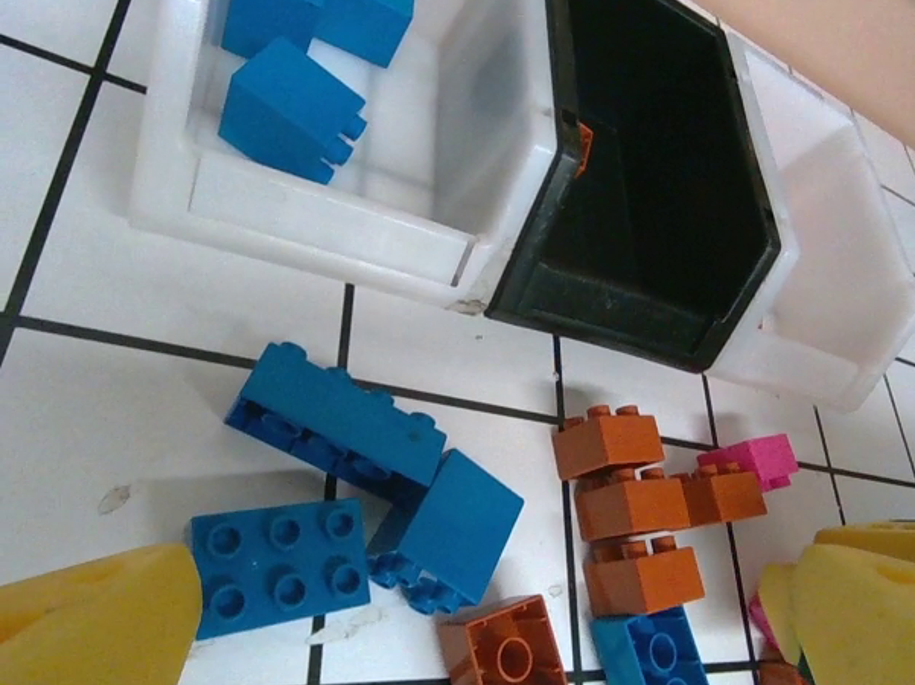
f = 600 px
If the gripper must avoid moving toward the flat blue brick at (277,567), should it shift left or right in the camera image?
a. right
b. left
Answer:
a.
Would moving the orange brick at (503,656) a bit to the right, as the camera sees it, bring it sideways closer to the flat blue brick at (277,567)?
a. no
b. yes
Answer:
a.
Counting pixel rows from the top of the image, which of the blue cube at (452,527) or the orange brick at (503,656) has the lower row index?
a. the blue cube
b. the orange brick
Answer:
a.
